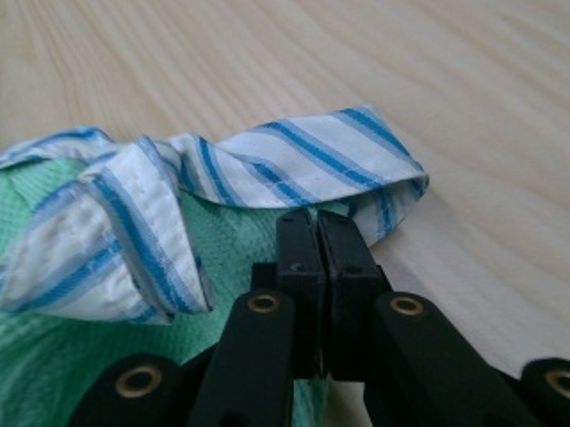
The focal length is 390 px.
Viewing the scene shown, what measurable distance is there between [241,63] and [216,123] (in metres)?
0.031

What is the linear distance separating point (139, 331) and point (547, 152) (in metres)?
0.138

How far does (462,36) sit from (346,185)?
10.2cm

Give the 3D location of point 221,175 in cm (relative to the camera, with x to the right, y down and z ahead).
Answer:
(-1.7, -1.0, 10.6)

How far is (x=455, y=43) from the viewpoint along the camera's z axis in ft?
0.503

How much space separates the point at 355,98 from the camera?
0.479 feet

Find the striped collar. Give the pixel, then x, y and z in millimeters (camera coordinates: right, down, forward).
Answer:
(298, 164), at (3, -13, 102)

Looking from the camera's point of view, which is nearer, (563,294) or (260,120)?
(563,294)

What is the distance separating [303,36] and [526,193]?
0.337 feet

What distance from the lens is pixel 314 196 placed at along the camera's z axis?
0.098 meters

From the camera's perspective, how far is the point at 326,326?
0.076 metres

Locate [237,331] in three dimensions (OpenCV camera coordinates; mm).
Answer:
(-8, 19, 62)

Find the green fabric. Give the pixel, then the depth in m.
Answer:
(243, 241), 0.099 m

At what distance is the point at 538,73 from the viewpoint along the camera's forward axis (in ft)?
0.474

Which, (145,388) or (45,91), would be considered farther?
(45,91)

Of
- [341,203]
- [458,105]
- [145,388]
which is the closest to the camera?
[145,388]

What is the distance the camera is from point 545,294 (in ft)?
0.372

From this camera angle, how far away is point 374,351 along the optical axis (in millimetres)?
67

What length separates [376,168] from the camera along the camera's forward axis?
9.7 cm
